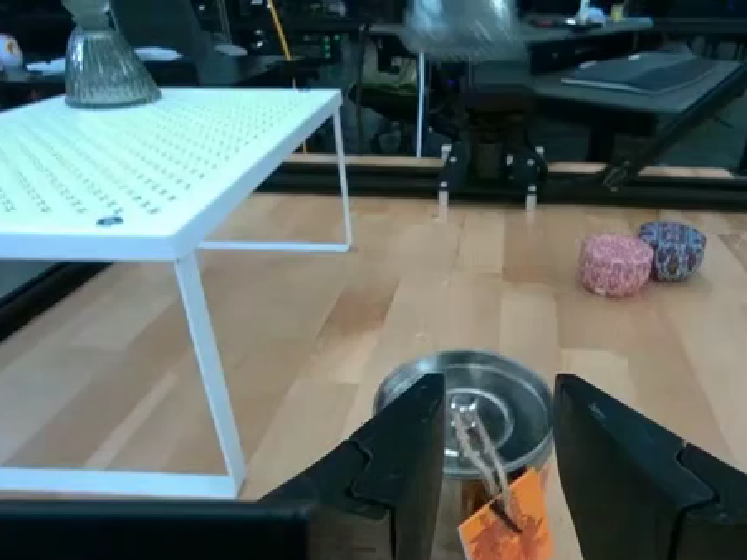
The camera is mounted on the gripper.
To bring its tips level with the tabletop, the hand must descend 173mm.
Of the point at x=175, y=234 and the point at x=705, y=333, the point at x=705, y=333 is lower.
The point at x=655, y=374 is 0mm above the tabletop.
